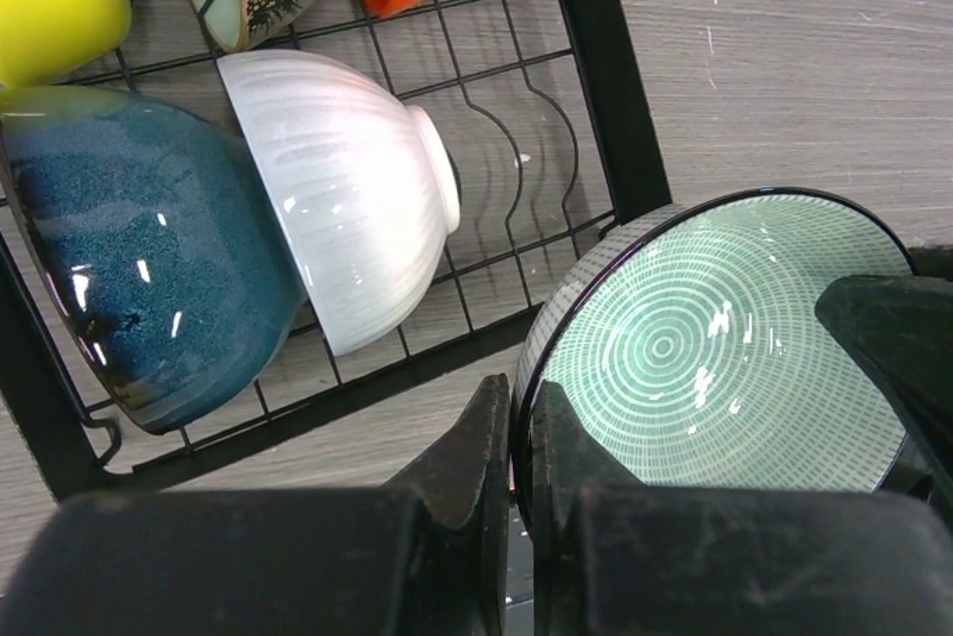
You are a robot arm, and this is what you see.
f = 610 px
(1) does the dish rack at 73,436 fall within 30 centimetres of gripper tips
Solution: Yes
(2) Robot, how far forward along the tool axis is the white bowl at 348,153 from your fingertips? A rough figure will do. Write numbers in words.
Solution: Nine centimetres
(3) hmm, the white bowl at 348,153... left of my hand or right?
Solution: Left
